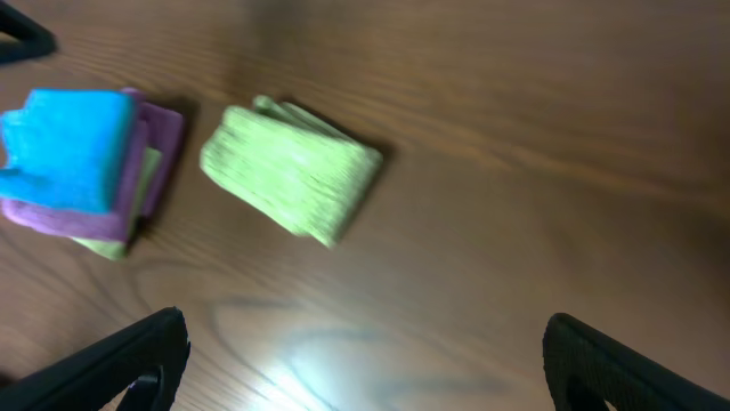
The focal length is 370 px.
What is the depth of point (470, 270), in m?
0.326
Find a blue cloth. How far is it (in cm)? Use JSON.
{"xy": [66, 133], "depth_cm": 38.8}
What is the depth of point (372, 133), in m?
0.386
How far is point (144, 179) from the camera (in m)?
0.405
